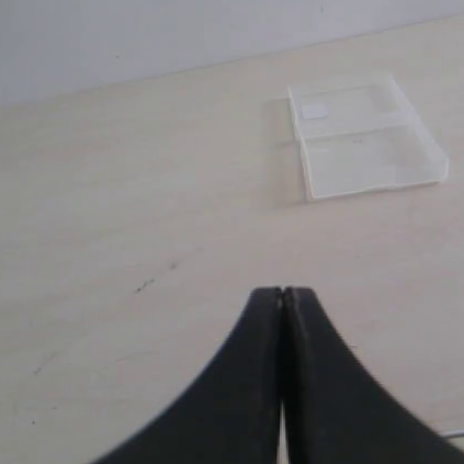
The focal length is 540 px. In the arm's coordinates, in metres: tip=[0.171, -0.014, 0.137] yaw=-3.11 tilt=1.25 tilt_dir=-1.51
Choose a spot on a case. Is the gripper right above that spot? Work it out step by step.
Case: pixel (364, 138)
Where the gripper would land: below the image
Gap right in the image ≈ 0.057 m
Gap up in the image ≈ 0.336 m
Image right, in the arm's axes = (cos(yaw), sin(yaw)) = (cos(-3.11), sin(-3.11)) = (-1.000, -0.032)
Image up, in the arm's axes = (-sin(yaw), cos(yaw)) = (0.032, -1.000)
Move = gap right × image right + gap up × image up = 0.057 × (-1.000, -0.032) + 0.336 × (0.032, -1.000) = (-0.046, -0.338) m
Goal = tip + move = (0.171, -0.014) + (-0.046, -0.338) = (0.125, -0.352) m
Distance to move = √((-0.046)² + (-0.338)²) = 0.341 m
Lined up (within 0.02 m)? 0.341 ≥ 0.02, so no
